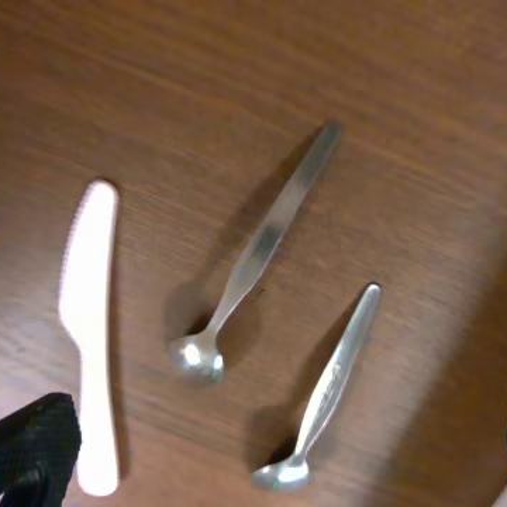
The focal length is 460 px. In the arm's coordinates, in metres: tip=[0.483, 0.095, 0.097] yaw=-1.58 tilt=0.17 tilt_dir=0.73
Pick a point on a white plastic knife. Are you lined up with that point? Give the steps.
White plastic knife: pixel (85, 293)
Spot straight below the gripper: (323, 255)
Error right in the image ~ -0.110 m
Error up in the image ~ -0.024 m
Image right, in the arm's axes = (cos(yaw), sin(yaw)) = (cos(-1.58), sin(-1.58)) = (-0.009, -1.000)
Image up, in the arm's axes = (-sin(yaw), cos(yaw)) = (1.000, -0.009)
Move = error right * image right + error up * image up = -0.110 * (-0.009, -1.000) + (-0.024) * (1.000, -0.009) = (-0.023, 0.110) m
Goal = tip + move = (0.483, 0.095) + (-0.023, 0.110) = (0.460, 0.205) m
Distance to move = sqrt((-0.023)**2 + 0.110**2) = 0.112 m
Lined up (within 0.02 m)? 0.112 >= 0.02, so no
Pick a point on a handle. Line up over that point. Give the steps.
Handle: pixel (96, 464)
Spot straight below the gripper: (323, 255)
Error right in the image ~ -0.121 m
Error up in the image ~ -0.127 m
Image right, in the arm's axes = (cos(yaw), sin(yaw)) = (cos(-1.58), sin(-1.58)) = (-0.009, -1.000)
Image up, in the arm's axes = (-sin(yaw), cos(yaw)) = (1.000, -0.009)
Move = error right * image right + error up * image up = -0.121 * (-0.009, -1.000) + (-0.127) * (1.000, -0.009) = (-0.126, 0.122) m
Goal = tip + move = (0.483, 0.095) + (-0.126, 0.122) = (0.357, 0.217) m
Distance to move = sqrt((-0.126)**2 + 0.122**2) = 0.175 m
Lined up to begin with (within 0.02 m)? 0.175 >= 0.02, so no
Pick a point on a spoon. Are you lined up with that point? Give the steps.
Spoon: pixel (285, 476)
Spot straight below the gripper: (323, 255)
Error right in the image ~ -0.016 m
Error up in the image ~ -0.117 m
Image right, in the arm's axes = (cos(yaw), sin(yaw)) = (cos(-1.58), sin(-1.58)) = (-0.009, -1.000)
Image up, in the arm's axes = (-sin(yaw), cos(yaw)) = (1.000, -0.009)
Move = error right * image right + error up * image up = -0.016 * (-0.009, -1.000) + (-0.117) * (1.000, -0.009) = (-0.117, 0.017) m
Goal = tip + move = (0.483, 0.095) + (-0.117, 0.017) = (0.366, 0.112) m
Distance to move = sqrt((-0.117)**2 + 0.017**2) = 0.118 m
Lined up (within 0.02 m)? 0.118 >= 0.02, so no
